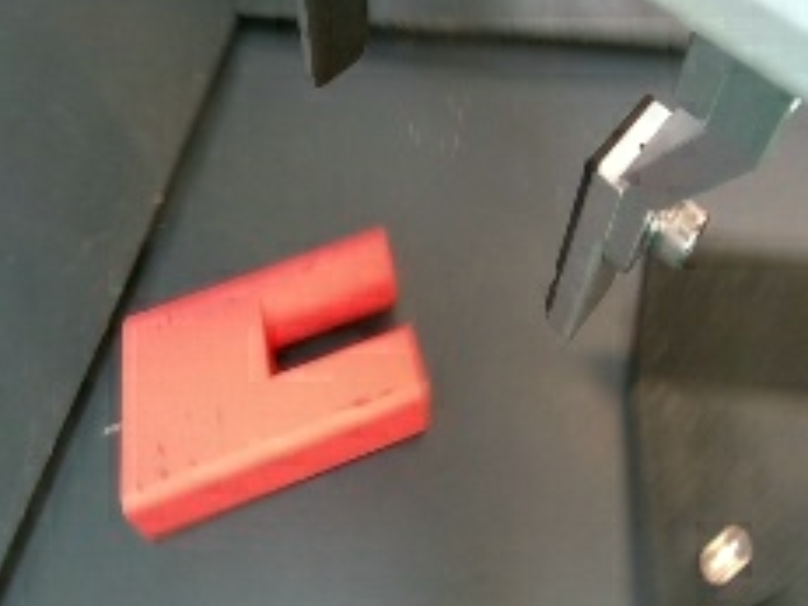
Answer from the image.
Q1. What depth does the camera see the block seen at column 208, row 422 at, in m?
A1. 0.182 metres.

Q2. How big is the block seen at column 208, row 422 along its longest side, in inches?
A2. 3.9 inches.

